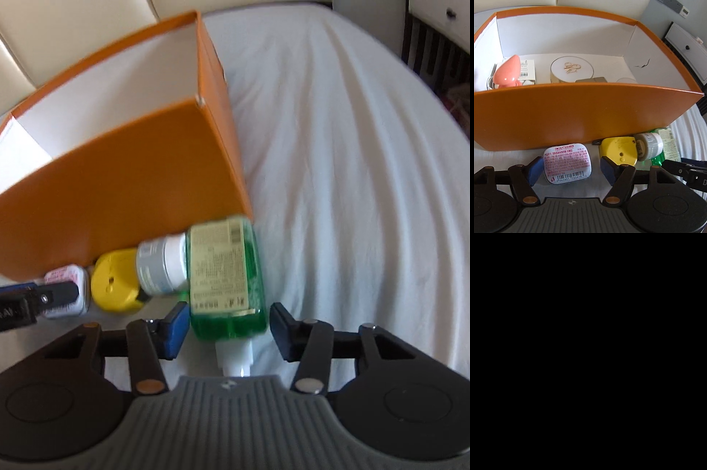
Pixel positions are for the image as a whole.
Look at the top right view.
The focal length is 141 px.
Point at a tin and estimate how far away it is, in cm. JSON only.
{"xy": [567, 165], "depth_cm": 13.0}
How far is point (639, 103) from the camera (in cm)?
11.0
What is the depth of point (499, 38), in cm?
19.3
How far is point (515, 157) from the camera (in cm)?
16.4
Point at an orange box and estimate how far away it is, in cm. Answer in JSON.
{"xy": [541, 120], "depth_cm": 11.2}
